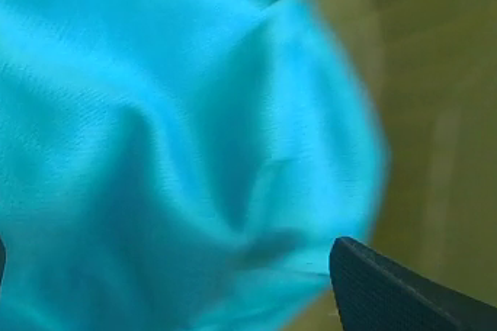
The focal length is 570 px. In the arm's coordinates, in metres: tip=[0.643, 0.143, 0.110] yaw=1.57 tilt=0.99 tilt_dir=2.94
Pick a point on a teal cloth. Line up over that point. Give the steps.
Teal cloth: pixel (108, 160)
Where the gripper would land: (161, 248)
Gap right in the picture ~ -0.015 m
Gap up in the picture ~ 0.023 m
Picture right, in the arm's axes = (cos(yaw), sin(yaw)) = (cos(1.57), sin(1.57)) = (0.001, 1.000)
Picture up, in the arm's axes = (-sin(yaw), cos(yaw)) = (-1.000, 0.001)
Move = gap right * picture right + gap up * picture up = -0.015 * (0.001, 1.000) + 0.023 * (-1.000, 0.001) = (-0.023, -0.015) m
New position = tip + move = (0.643, 0.143) + (-0.023, -0.015) = (0.620, 0.128) m
Distance to move = sqrt((-0.023)**2 + (-0.015)**2) = 0.027 m
Lined up already (within 0.02 m)? 0.027 >= 0.02, so no
